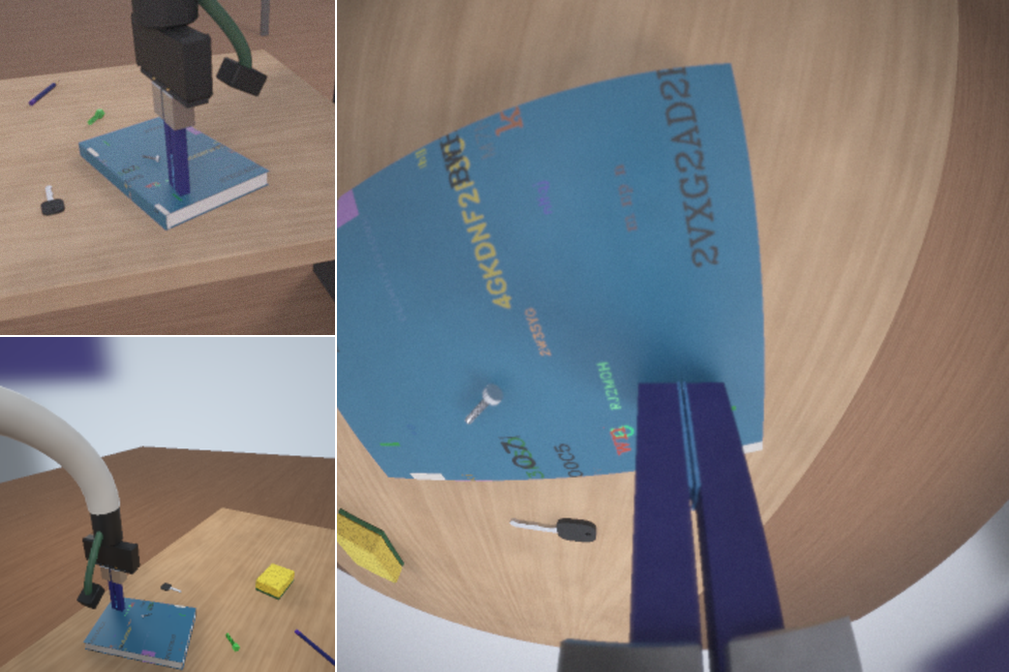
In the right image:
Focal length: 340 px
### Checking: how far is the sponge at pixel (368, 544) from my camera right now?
177 millimeters

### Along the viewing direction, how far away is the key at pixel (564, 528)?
178 millimeters

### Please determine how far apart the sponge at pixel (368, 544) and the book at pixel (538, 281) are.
325 millimeters

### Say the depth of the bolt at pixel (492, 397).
101 millimeters

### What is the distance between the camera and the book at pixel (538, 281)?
91 millimeters

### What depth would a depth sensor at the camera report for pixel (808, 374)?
139 millimeters

